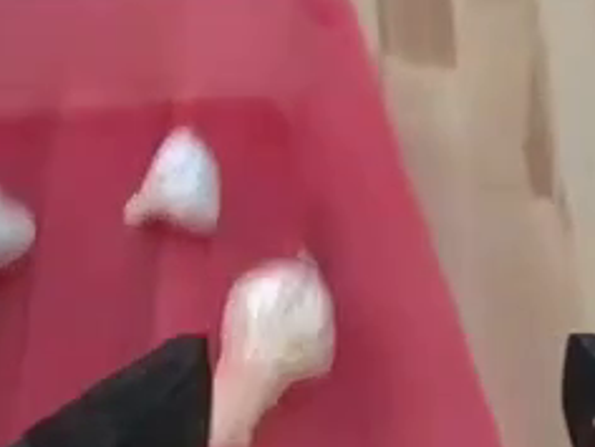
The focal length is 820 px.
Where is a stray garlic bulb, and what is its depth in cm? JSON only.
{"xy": [180, 193], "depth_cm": 30.3}
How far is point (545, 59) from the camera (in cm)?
42.1
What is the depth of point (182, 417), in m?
0.09
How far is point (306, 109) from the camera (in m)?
0.34
